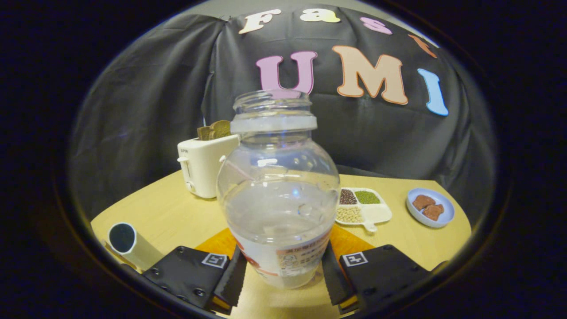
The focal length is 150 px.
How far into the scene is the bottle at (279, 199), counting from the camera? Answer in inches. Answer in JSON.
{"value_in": 2.5}
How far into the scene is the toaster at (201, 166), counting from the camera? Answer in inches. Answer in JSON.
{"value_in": 11.7}
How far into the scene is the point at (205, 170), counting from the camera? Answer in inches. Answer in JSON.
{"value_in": 12.0}
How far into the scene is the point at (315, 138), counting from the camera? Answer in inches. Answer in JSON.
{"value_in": 24.4}
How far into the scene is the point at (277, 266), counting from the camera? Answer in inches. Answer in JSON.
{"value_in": 2.8}
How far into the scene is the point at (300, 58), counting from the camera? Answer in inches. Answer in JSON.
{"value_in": 19.1}
